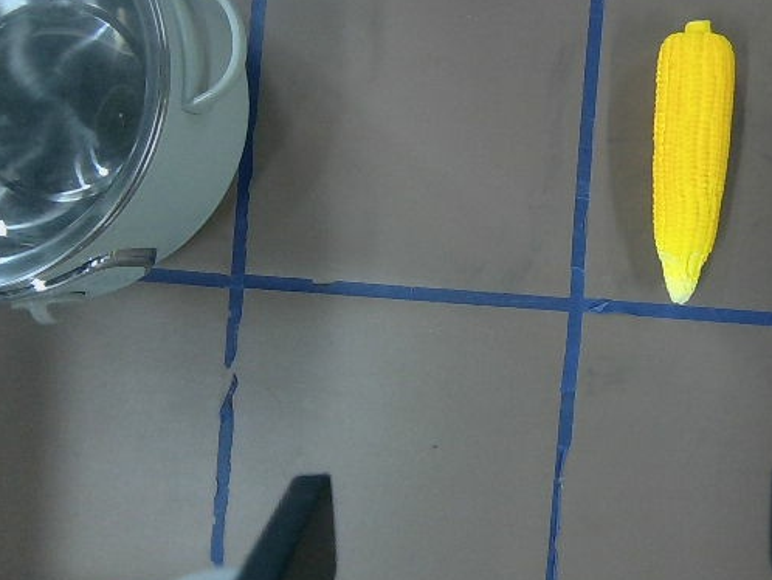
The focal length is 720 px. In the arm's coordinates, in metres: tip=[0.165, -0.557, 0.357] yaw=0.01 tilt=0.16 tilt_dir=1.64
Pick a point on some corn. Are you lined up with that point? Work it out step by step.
Corn: pixel (696, 62)
Where the gripper would land: (521, 336)
Gap right in the picture ~ 0.118 m
Gap up in the picture ~ 0.182 m
Picture right, in the arm's axes = (cos(yaw), sin(yaw)) = (cos(0.01), sin(0.01)) = (1.000, 0.010)
Picture up, in the arm's axes = (-sin(yaw), cos(yaw)) = (-0.010, 1.000)
Move = gap right * picture right + gap up * picture up = 0.118 * (1.000, 0.010) + 0.182 * (-0.010, 1.000) = (0.116, 0.183) m
Target = tip + move = (0.165, -0.557) + (0.116, 0.183) = (0.281, -0.374) m
Distance to move = sqrt(0.116**2 + 0.183**2) = 0.217 m
Lined up (within 0.02 m)? 0.217 >= 0.02, so no
